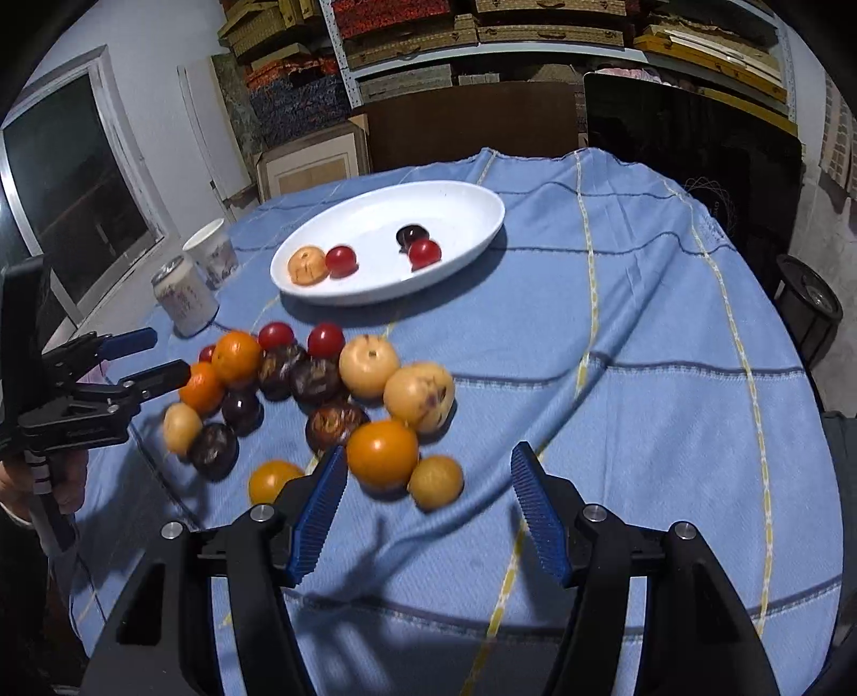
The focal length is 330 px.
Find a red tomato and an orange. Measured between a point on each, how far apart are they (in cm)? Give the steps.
Red tomato: pixel (325, 341), depth ≈ 22.9 cm
Orange: pixel (382, 450), depth ≈ 15.5 cm
Gap across the image ≈ 7.8 cm
Depth gap = 22.9 - 15.5 = 7.4 cm
Straight-line distance = √(gap across the image² + depth gap²) = √(7.8² + 7.4²) = 10.8 cm
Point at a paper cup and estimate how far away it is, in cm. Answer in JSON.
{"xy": [209, 247], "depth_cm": 35.1}
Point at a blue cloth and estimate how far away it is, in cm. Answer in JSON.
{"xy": [656, 429], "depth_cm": 15.7}
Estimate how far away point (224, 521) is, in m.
0.172
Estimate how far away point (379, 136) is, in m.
1.100
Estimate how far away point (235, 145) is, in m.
1.154
